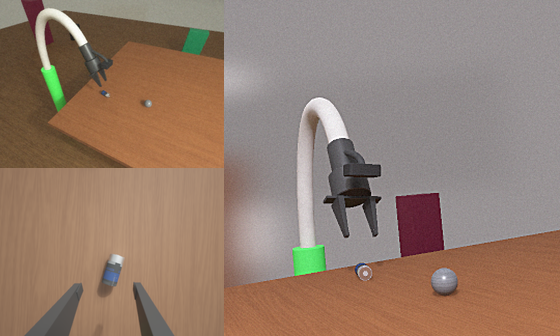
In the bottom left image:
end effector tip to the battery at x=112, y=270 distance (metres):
0.054
